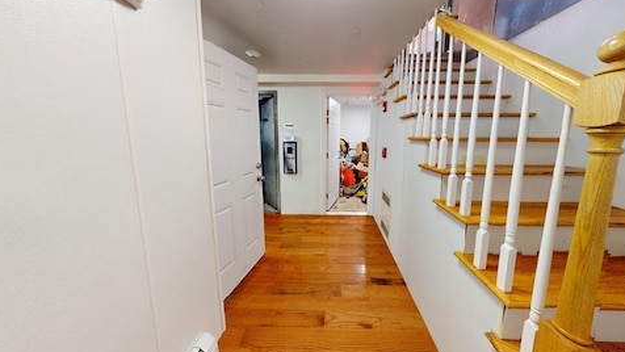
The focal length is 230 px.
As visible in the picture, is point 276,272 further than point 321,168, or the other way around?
point 321,168

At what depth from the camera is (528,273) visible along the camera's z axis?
918 mm

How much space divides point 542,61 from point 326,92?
277cm

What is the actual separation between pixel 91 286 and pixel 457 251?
138cm

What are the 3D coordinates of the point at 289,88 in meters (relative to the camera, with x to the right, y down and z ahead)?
(-0.28, -1.27, 3.24)

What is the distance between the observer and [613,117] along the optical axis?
418mm

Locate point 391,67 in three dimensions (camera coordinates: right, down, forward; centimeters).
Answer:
(93, -125, 247)

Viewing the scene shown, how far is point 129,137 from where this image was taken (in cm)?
89

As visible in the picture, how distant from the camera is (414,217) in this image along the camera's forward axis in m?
1.71

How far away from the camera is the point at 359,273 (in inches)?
85.4

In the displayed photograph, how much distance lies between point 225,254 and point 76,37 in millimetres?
1611

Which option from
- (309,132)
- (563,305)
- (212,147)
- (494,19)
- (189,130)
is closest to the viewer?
(563,305)

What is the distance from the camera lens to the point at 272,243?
282 centimetres

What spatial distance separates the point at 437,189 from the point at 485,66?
5.60ft

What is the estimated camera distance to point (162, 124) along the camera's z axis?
3.42 ft

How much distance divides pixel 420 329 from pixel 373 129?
7.64 ft

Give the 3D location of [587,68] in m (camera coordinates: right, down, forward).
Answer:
(1.66, -0.65, 1.21)

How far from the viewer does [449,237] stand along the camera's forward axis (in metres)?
1.19

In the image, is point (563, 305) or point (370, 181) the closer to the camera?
point (563, 305)

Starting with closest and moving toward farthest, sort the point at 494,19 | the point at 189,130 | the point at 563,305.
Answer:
the point at 563,305 → the point at 189,130 → the point at 494,19

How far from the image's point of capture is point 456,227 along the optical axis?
1.12 m

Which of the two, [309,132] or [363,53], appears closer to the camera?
[363,53]

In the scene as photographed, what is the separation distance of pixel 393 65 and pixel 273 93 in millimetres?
1645
